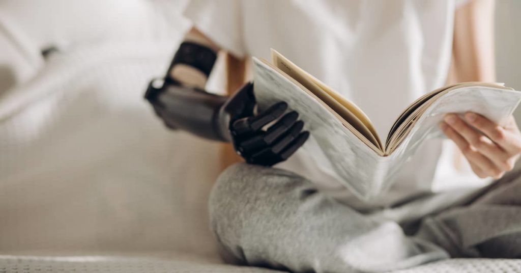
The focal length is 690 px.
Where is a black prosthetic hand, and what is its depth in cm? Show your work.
Position in the image: (224, 112)
Edges: (152, 81), (296, 148)
Span in pixels = √((296 - 152)² + (148 - 81)²) = 159 px
True span ≈ 23.7 cm
Depth = focal length × true span / span in pixels = 690 × 23.7 / 159 = 102.8 cm
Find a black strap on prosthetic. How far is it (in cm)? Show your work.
Position in the image: (194, 58)
Edges: (173, 58), (216, 57)
Span in pixels = √((216 - 173)² + (58 - 57)²) = 43 px
True span ≈ 7.7 cm
Depth = focal length × true span / span in pixels = 690 × 7.7 / 43 = 123.6 cm
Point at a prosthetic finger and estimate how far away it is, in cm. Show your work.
Position in the image: (281, 146)
Edges: (254, 163), (307, 131)
Span in pixels = √((307 - 254)² + (163 - 131)²) = 62 px
True span ≈ 8.5 cm
Depth = focal length × true span / span in pixels = 690 × 8.5 / 62 = 94.6 cm
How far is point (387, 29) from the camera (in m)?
1.07
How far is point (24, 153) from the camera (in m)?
1.25
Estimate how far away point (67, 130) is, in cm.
130.7
